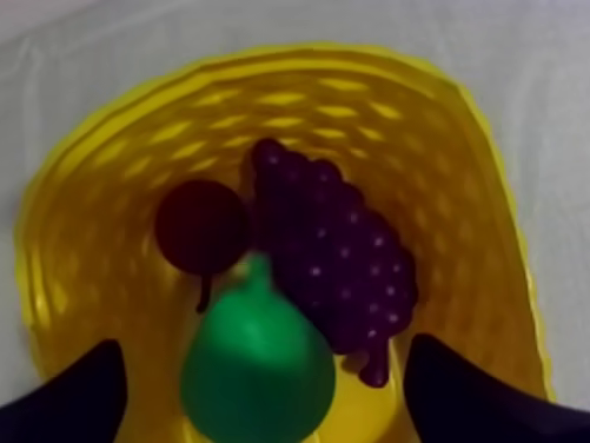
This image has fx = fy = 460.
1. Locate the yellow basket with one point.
(213, 73)
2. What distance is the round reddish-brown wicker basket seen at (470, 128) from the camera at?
I can't tell, because I don't see any round reddish-brown wicker basket.
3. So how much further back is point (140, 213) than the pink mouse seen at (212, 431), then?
The camera can't see the pink mouse from here.
